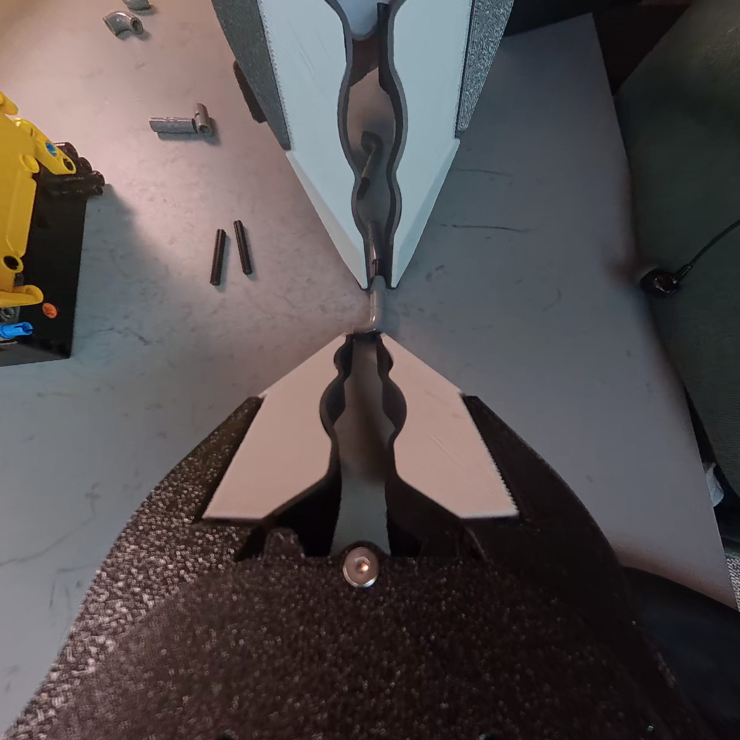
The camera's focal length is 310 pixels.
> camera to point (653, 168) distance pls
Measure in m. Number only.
0.164
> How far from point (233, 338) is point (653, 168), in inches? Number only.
9.3
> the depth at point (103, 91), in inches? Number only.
7.4
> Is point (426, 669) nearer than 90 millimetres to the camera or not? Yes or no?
yes
